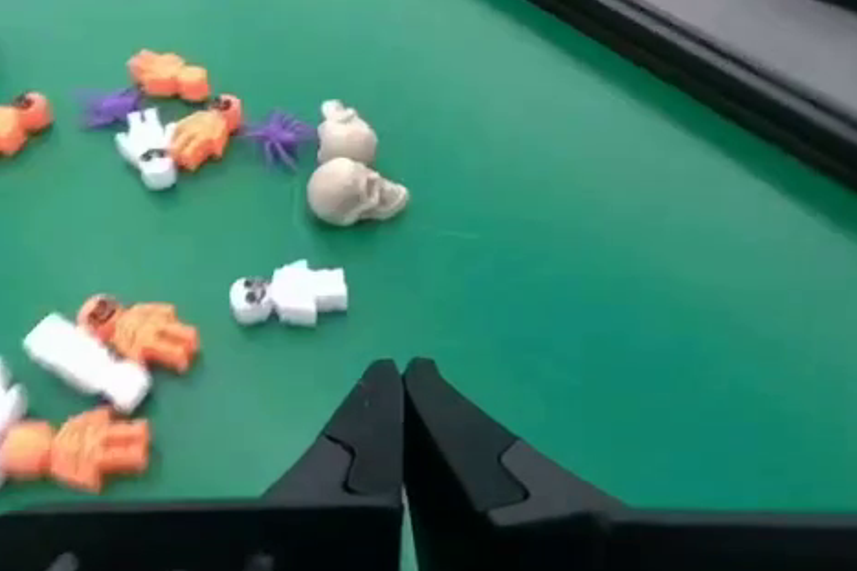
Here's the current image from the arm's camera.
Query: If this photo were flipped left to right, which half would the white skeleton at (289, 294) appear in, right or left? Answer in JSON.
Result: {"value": "right"}
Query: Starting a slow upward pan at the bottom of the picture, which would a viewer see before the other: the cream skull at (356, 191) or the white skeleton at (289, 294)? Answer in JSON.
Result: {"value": "the white skeleton"}
